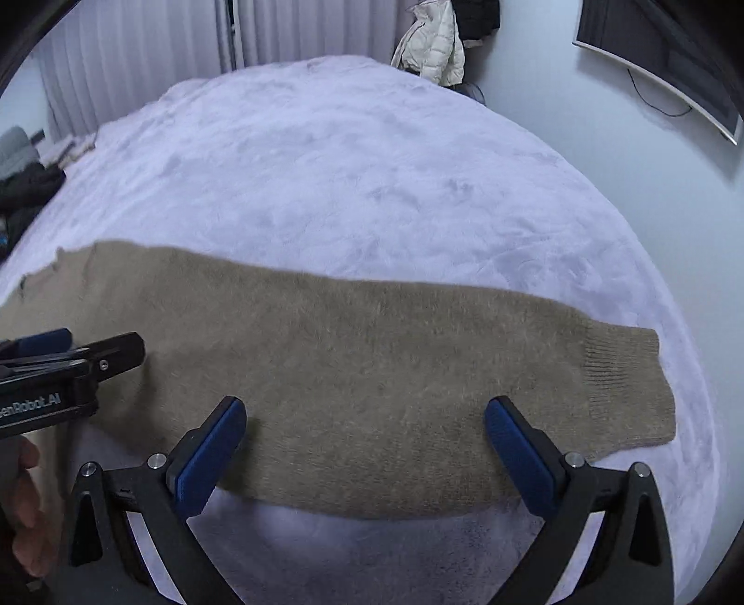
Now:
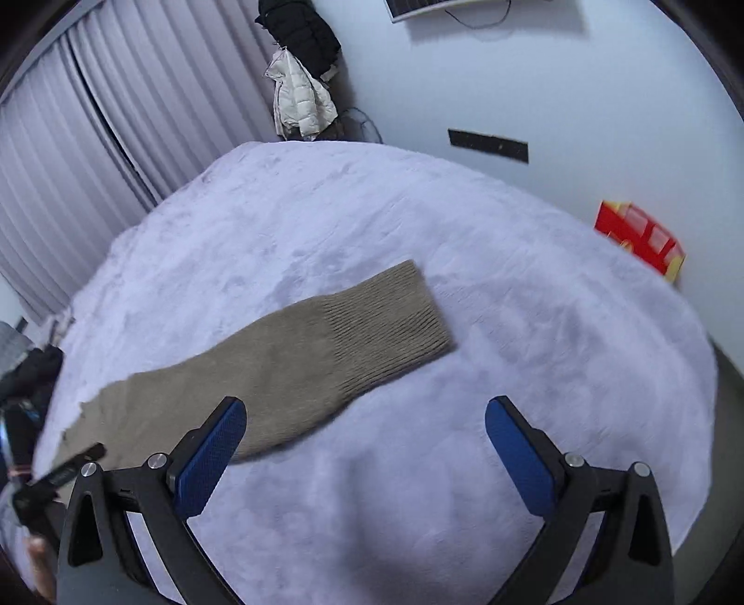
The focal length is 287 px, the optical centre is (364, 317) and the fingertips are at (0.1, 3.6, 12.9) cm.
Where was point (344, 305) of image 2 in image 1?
[607, 343]
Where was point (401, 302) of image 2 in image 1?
[648, 374]
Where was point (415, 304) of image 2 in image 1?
[659, 383]
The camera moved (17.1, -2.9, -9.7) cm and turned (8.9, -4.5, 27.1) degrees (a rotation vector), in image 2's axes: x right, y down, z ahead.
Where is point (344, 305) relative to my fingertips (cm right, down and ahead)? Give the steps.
Match in image 1: (607, 343)
Lens distortion: too large to triangulate
Estimated depth ≈ 21.3 cm
Right of the camera = (x - centre x) × depth / focal length = (344 - 364) × 21.3 / 287 = -1.5 cm
Down from the camera = (y - centre y) × depth / focal length = (305 - 317) × 21.3 / 287 = -0.9 cm
From the fingertips = (right, down, depth) - fingertips = (-1.5, -0.9, 21.3) - (0.1, 3.6, 12.9) = (-1.6, -4.5, 8.4) cm
Is that point where the fingertips would close? no
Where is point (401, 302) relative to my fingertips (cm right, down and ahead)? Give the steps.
Match in image 1: (648, 374)
Lens distortion: too large to triangulate
Estimated depth ≈ 19.9 cm
Right of the camera = (x - centre x) × depth / focal length = (401 - 364) × 19.9 / 287 = 2.6 cm
Down from the camera = (y - centre y) × depth / focal length = (302 - 317) × 19.9 / 287 = -1.0 cm
From the fingertips = (right, down, depth) - fingertips = (2.6, -1.0, 19.9) - (0.1, 3.6, 12.9) = (2.5, -4.6, 7.0) cm
Is that point where the fingertips would close? no
